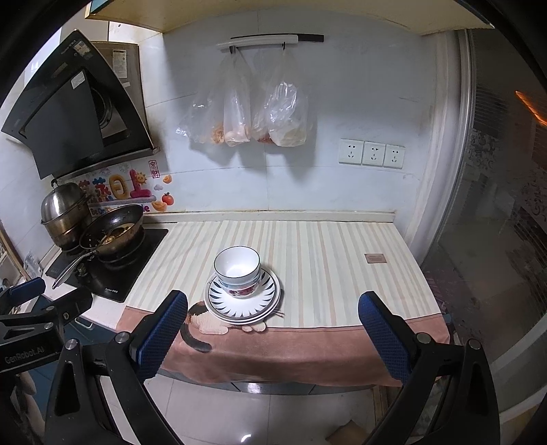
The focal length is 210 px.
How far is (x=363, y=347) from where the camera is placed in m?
0.423

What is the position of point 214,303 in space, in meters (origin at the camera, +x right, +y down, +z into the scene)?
(-0.150, 0.181, 0.512)

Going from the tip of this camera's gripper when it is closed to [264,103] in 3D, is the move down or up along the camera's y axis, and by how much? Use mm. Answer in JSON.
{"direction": "up", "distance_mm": 400}

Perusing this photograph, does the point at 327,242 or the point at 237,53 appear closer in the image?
the point at 237,53

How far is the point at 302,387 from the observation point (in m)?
0.721

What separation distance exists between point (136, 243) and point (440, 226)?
113.3 cm

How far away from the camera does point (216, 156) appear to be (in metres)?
0.725

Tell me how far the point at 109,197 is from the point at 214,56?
2.762 ft

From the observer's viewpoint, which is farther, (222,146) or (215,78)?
(222,146)

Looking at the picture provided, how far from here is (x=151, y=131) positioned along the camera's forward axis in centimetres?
65.7

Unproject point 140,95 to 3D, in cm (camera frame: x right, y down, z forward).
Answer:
(-49.0, -50.6, 54.5)

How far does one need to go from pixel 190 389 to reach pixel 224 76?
1496 millimetres

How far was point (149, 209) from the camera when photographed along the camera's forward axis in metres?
0.885

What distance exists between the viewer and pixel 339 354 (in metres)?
0.420

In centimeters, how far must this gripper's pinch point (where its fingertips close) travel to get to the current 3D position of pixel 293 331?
41.0

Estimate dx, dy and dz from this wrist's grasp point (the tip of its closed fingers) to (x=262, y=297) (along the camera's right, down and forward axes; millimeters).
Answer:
(-28, 133, 411)

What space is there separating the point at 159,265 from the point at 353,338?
2.170 ft

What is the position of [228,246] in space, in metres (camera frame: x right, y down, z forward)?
(-0.158, 0.051, 0.751)

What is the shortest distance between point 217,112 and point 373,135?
52.6cm

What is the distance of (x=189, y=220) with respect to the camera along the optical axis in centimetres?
89.2

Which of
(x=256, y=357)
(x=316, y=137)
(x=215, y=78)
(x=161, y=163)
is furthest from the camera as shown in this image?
(x=161, y=163)

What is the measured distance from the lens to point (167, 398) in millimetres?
853

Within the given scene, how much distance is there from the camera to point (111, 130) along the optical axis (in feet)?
1.844

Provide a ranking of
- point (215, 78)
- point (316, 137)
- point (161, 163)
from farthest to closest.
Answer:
1. point (161, 163)
2. point (316, 137)
3. point (215, 78)

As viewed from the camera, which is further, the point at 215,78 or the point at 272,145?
the point at 272,145

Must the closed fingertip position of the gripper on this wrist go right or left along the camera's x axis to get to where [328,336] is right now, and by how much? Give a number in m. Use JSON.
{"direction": "right", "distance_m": 0.135}

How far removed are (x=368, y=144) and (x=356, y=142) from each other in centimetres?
4.6
